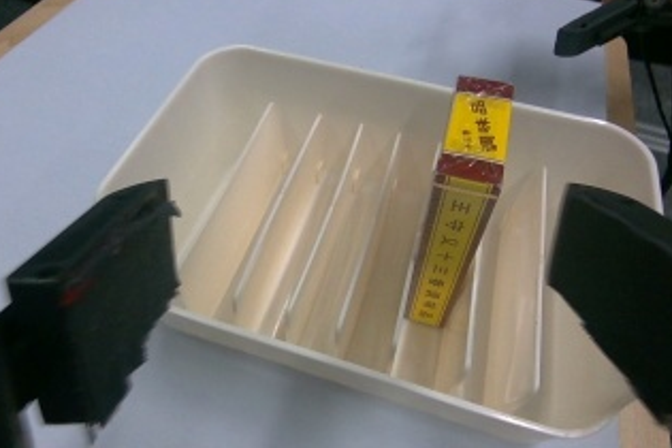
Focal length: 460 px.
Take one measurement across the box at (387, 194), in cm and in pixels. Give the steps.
Real span ≈ 15.4 cm
Edges: (345, 382), (413, 83)
Apparent span = sqrt((413 - 345)^2 + (382 - 83)^2) = 307 px
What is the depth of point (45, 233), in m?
0.30
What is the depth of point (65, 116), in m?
0.36
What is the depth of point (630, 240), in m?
0.07
